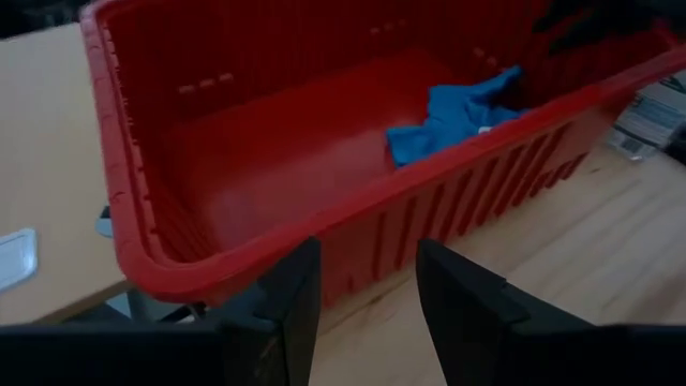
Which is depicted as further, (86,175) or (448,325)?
(86,175)

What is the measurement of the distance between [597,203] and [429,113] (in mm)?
291

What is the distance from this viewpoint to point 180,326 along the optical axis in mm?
36

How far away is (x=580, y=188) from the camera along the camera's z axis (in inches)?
21.36

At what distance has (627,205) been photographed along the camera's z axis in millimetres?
522

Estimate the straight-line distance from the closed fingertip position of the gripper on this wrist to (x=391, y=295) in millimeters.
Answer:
353

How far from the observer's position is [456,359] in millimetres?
83

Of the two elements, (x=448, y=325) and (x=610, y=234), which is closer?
(x=448, y=325)

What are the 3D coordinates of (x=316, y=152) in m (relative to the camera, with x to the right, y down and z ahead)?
(-0.043, -0.064, 0.510)

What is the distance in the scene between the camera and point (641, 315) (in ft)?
1.378

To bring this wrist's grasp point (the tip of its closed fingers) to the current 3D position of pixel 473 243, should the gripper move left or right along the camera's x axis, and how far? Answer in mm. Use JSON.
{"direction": "right", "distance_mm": 169}

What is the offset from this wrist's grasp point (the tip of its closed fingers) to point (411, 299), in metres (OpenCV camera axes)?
(0.072, 0.111, 0.329)

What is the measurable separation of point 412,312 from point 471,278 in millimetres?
375

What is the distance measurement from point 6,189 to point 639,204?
951 mm

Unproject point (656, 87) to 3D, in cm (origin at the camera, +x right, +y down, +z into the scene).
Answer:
(45.0, -15.8, 49.8)

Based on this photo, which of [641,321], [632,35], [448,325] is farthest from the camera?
[641,321]

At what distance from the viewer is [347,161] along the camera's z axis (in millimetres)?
503

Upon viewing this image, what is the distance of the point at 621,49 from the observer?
34.0cm

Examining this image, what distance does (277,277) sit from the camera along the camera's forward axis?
0.255 feet

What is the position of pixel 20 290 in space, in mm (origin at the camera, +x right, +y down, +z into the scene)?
(-394, 113, 416)

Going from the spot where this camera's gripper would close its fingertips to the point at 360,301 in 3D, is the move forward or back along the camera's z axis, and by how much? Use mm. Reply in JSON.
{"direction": "forward", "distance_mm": 327}

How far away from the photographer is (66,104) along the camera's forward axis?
63.1cm

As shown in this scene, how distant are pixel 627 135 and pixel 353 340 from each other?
551mm

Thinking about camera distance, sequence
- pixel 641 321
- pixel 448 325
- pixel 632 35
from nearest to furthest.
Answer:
pixel 448 325, pixel 632 35, pixel 641 321

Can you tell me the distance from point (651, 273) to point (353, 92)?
49.9 cm

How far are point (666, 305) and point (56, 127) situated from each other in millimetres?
950

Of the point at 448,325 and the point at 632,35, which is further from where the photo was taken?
the point at 632,35
